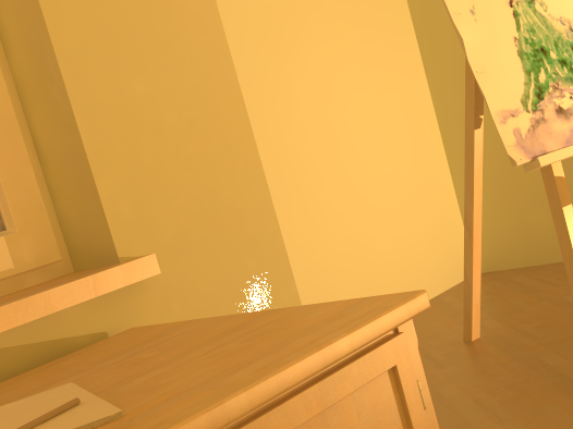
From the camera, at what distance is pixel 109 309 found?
1.84 meters

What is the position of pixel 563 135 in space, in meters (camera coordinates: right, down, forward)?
(0.88, -0.25, 3.02)

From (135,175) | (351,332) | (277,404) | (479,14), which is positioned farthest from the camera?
(479,14)

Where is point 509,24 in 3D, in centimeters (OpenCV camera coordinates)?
(70, -60, 305)

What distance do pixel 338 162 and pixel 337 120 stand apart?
0.70 ft

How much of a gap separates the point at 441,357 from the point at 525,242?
1.59 m

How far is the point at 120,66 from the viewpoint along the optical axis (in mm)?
1957

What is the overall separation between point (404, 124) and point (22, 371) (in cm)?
369

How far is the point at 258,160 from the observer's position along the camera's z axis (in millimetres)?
2203

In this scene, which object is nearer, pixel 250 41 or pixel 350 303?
pixel 350 303

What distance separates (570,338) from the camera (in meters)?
3.56

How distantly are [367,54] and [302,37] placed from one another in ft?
1.63

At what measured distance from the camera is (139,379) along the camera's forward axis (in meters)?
1.31

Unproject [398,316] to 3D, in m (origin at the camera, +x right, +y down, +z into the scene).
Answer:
(0.15, 0.14, 1.32)

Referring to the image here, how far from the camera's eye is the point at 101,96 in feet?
6.27

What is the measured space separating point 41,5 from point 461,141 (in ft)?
12.2

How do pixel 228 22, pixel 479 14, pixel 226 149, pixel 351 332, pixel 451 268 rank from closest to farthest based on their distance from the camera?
pixel 351 332, pixel 226 149, pixel 479 14, pixel 228 22, pixel 451 268

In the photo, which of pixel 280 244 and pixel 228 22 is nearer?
pixel 280 244

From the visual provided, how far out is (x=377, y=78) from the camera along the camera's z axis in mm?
5012

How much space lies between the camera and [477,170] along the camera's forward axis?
3690 millimetres

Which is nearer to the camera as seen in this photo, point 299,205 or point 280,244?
point 280,244

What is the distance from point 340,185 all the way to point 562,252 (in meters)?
1.76

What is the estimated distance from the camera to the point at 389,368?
131 centimetres
